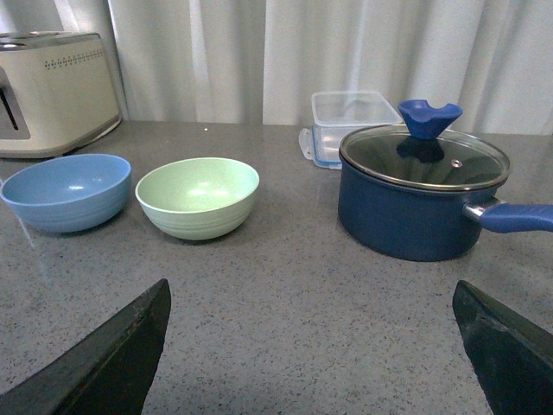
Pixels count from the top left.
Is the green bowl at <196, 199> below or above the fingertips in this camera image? Above.
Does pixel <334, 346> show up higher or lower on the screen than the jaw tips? Lower.
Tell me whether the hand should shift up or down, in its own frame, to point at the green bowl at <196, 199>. Down.
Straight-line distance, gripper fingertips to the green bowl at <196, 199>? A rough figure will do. Around 34 cm.
